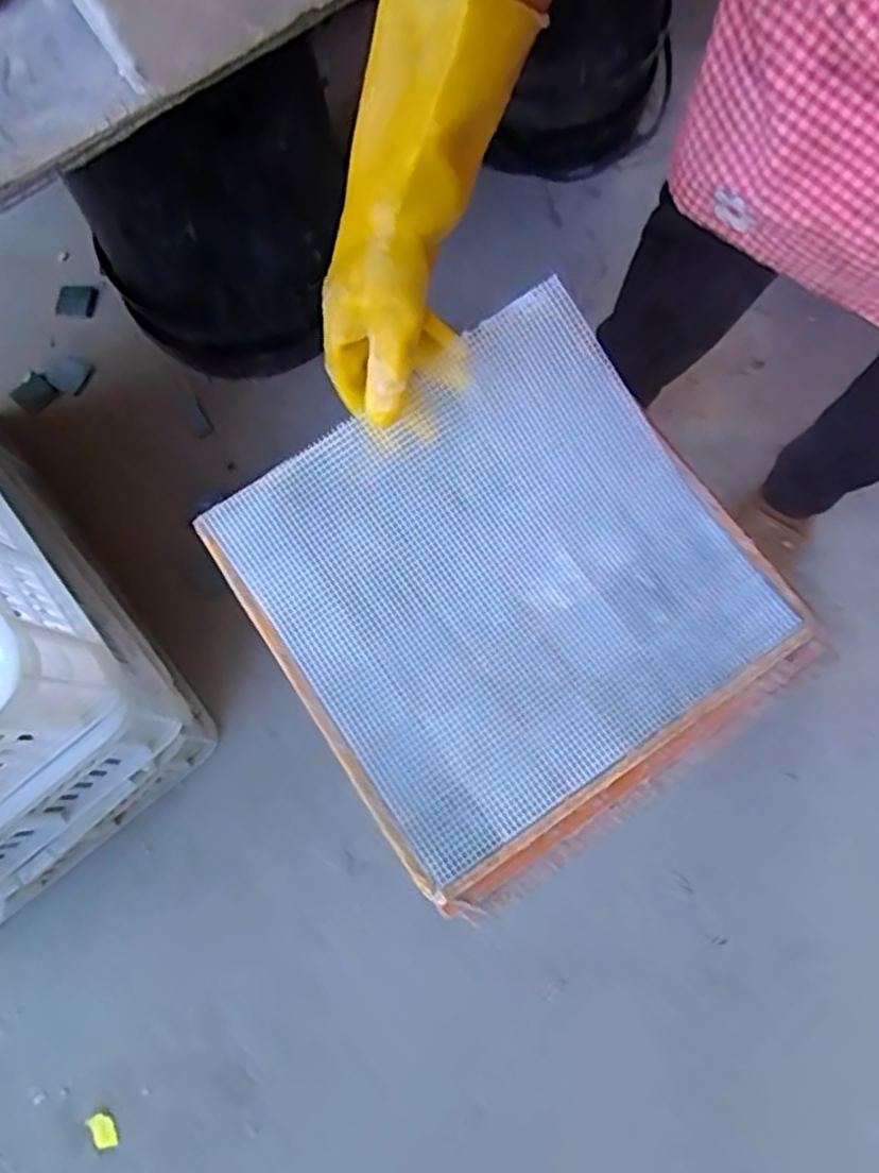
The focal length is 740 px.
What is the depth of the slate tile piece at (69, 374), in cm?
103.3
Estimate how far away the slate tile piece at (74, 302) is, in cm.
110.3
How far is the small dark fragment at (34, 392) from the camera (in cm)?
104.6
